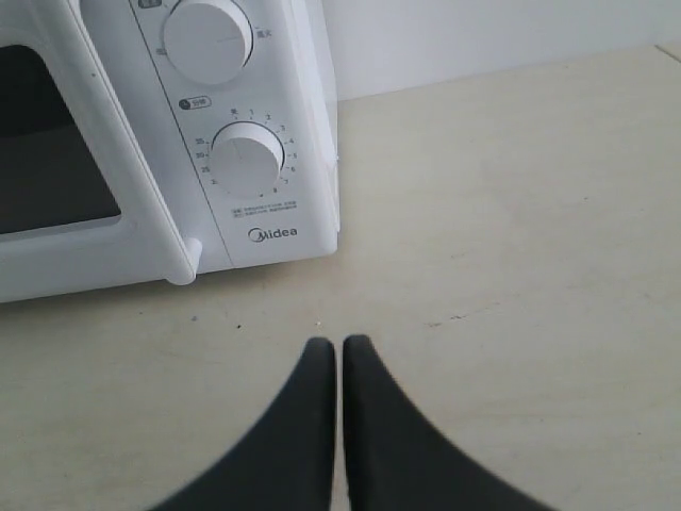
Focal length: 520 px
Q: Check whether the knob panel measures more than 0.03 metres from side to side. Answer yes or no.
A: Yes.
